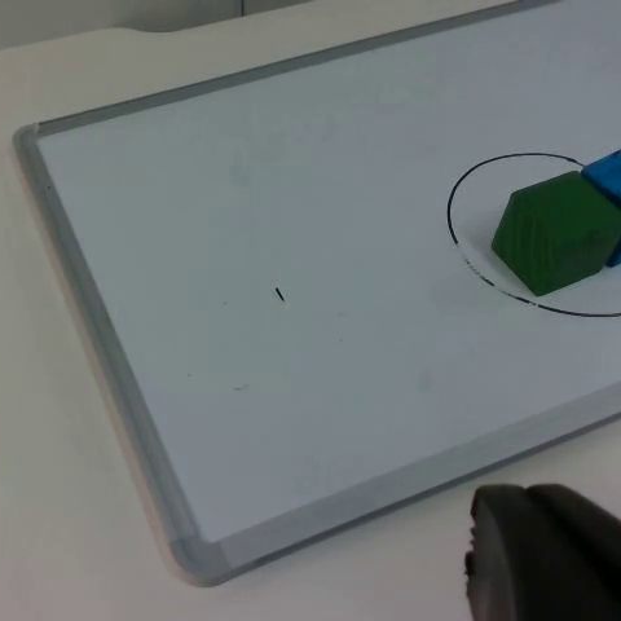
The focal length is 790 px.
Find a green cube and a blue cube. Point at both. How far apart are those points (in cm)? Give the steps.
Green cube: at (560, 229), depth ≈ 47.1 cm
Blue cube: at (594, 174), depth ≈ 49.7 cm
Gap in the image plane ≈ 4.9 cm
Depth gap = 49.7 − 47.1 = 2.6 cm
Straight-line distance = √(gap in the image plane² + depth gap²) = √(4.9² + 2.6²) = 5.5 cm
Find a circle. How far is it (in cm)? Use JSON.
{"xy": [485, 188], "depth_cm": 56.5}
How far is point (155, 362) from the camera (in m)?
0.47
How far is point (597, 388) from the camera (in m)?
0.46
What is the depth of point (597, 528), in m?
0.10
